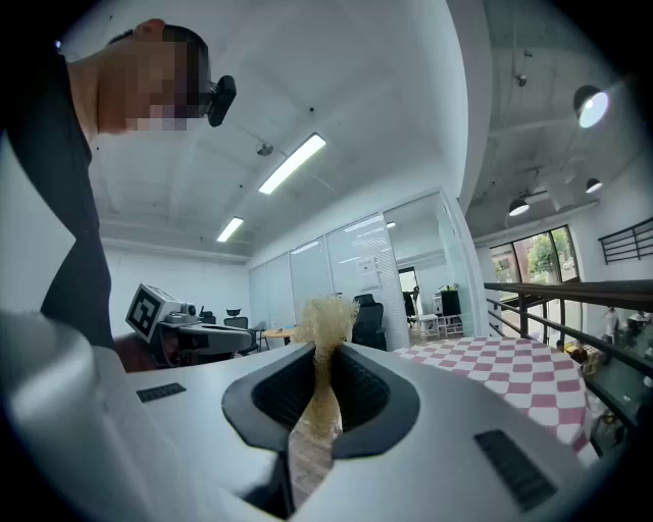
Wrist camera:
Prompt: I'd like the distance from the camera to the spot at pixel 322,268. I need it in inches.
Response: 109.1 inches.

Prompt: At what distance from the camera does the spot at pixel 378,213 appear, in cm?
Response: 225.3 centimeters.

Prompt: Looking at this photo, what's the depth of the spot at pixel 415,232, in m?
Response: 4.296 meters.

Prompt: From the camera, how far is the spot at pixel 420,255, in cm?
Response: 420.3 centimeters.

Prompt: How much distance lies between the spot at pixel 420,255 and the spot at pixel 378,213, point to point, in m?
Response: 2.856 meters.

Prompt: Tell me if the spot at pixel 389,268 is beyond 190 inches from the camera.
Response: No.

